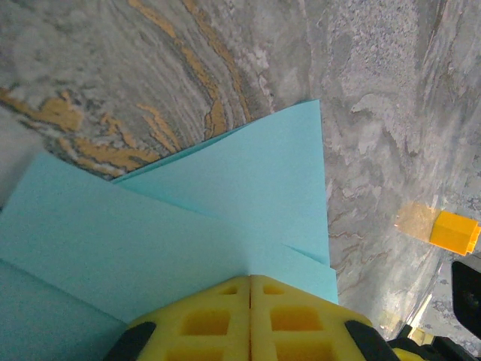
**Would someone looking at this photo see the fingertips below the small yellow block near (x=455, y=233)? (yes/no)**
yes

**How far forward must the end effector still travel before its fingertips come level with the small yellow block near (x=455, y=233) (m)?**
0.215m

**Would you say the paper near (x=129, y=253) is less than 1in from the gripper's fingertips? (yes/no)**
no

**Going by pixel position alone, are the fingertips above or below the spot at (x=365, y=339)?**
above

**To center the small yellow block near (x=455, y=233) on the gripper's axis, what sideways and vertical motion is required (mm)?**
right: 243mm; down: 131mm

